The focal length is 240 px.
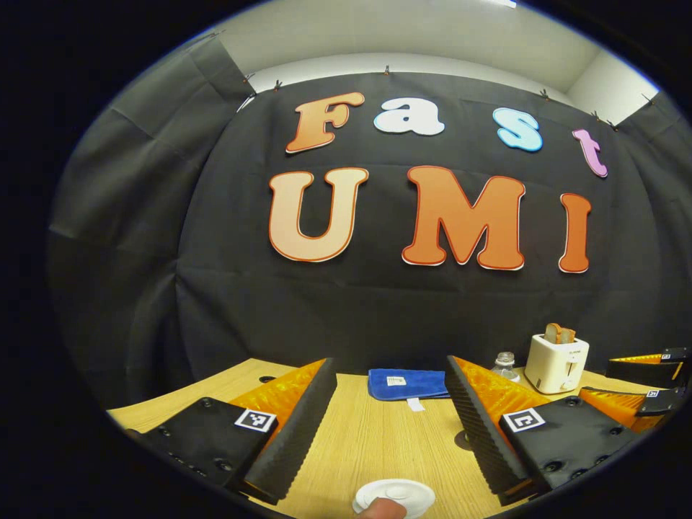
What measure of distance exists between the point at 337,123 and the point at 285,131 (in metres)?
0.20

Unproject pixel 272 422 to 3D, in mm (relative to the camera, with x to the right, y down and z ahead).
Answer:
(-34, 73, 67)

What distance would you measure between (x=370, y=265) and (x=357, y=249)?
64 mm

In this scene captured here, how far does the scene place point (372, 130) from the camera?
66.0 cm

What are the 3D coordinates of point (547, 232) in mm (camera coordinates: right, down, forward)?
(589, -99, 486)

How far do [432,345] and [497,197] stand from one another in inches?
21.09

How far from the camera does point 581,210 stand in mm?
435

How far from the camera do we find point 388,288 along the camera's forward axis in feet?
2.06

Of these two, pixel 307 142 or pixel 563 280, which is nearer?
pixel 563 280

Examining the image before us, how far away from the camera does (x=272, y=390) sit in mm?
101

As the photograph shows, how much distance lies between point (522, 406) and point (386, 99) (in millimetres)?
971

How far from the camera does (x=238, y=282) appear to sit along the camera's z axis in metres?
0.69

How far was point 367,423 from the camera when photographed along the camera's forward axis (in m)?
0.38

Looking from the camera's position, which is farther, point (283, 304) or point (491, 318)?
point (283, 304)

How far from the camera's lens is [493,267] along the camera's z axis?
0.54 meters

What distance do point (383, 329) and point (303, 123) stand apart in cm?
84.2

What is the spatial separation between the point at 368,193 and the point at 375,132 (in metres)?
0.26

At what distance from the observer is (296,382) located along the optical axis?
11.3 centimetres

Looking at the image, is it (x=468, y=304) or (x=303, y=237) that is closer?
(x=468, y=304)

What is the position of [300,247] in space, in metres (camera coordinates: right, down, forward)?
(-0.135, -0.040, 0.675)

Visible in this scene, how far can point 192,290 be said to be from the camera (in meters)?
0.65
